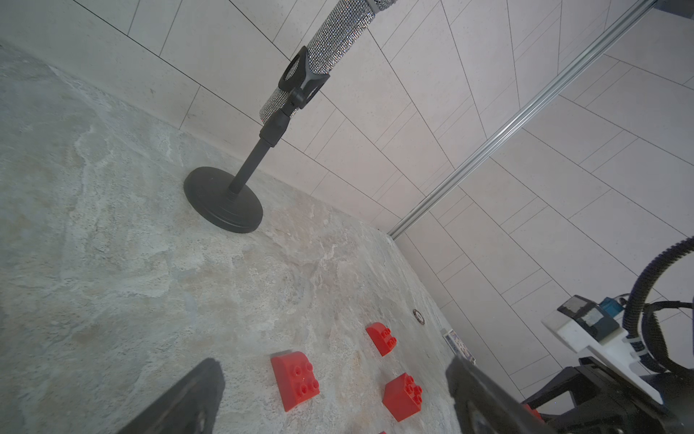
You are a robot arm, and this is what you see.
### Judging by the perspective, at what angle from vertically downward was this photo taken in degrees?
72

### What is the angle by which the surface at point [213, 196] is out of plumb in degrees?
84

